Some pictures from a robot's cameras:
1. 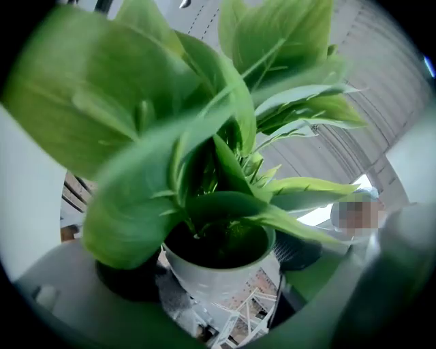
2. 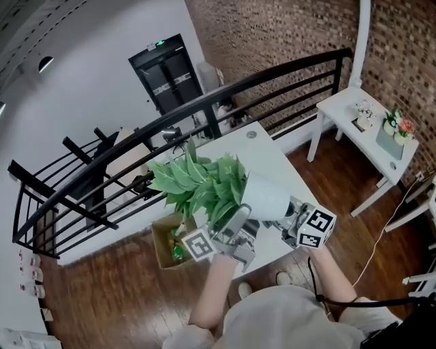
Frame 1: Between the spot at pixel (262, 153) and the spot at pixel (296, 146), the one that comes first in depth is the spot at pixel (296, 146).
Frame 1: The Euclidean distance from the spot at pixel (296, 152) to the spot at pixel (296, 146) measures 0.08 m.
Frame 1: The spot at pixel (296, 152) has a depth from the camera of 1.36 m.
